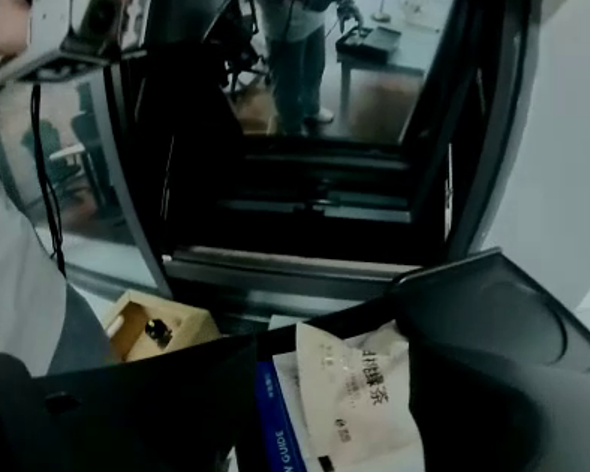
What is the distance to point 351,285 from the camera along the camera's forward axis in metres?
0.61

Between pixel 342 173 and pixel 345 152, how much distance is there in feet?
0.36

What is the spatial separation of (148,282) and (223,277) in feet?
2.20

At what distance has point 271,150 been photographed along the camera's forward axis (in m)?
1.04

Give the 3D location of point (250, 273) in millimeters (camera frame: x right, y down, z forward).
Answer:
(-130, 109, 657)

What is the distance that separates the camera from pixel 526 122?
10.41 inches

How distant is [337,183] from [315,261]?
1.403 ft

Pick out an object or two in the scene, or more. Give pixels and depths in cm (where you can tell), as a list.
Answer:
- white printed packet (355, 429)
- small wooden box (151, 328): 68.3 cm

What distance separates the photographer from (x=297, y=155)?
101.9cm

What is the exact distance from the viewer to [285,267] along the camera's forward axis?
0.67 meters

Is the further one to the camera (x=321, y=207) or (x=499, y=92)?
(x=321, y=207)

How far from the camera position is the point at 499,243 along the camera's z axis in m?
0.36

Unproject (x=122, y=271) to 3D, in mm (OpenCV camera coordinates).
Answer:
(-978, 204, 1138)

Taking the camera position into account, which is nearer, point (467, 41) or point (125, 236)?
point (467, 41)

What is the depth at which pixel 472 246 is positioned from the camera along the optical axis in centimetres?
43.6

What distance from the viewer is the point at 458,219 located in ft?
1.41

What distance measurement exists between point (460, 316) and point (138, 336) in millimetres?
1024

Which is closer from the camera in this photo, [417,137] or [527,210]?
[527,210]
